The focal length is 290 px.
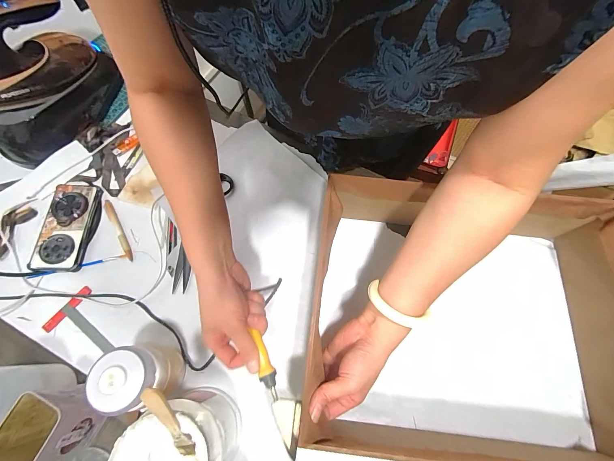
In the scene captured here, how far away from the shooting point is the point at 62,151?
60.5 cm

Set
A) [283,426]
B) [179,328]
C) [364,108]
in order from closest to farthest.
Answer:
[364,108], [283,426], [179,328]

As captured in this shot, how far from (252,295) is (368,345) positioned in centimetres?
15.2

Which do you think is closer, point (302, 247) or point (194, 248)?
point (194, 248)

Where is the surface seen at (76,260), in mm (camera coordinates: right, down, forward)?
(-414, 54, 522)

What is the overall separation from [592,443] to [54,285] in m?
0.902

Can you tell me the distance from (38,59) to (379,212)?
0.730 m

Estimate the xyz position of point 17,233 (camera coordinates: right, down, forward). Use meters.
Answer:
(-0.560, 0.005, 0.562)

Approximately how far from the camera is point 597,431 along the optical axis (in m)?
0.425

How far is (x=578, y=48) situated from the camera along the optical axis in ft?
0.543

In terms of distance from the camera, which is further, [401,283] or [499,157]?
[401,283]

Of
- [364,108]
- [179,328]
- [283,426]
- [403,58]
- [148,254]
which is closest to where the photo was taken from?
[403,58]

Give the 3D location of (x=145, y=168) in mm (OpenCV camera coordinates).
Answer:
(-329, -126, 592)

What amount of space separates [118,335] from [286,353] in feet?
0.929

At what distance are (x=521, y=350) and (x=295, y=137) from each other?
1.914 feet

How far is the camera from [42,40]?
571 mm

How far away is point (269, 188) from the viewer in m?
0.581

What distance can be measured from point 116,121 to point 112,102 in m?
0.052

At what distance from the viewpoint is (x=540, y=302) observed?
1.730ft

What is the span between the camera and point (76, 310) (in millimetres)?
498

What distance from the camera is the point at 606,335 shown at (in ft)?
1.433

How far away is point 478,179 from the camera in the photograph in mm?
296
